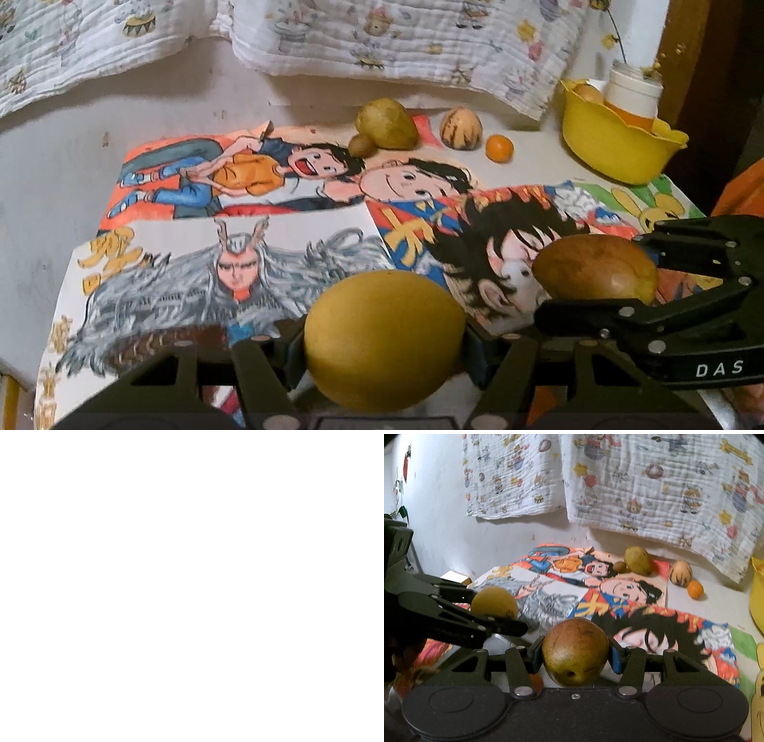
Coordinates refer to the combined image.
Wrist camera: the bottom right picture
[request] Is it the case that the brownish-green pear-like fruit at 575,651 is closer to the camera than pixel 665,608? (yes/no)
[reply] yes
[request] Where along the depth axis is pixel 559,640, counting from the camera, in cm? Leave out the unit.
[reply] 10.6
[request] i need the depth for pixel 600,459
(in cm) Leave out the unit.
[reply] 27.2
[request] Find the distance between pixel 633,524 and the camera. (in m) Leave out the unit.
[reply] 0.336
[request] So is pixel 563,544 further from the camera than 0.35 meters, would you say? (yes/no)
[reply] yes
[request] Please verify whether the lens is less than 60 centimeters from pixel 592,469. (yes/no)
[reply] yes
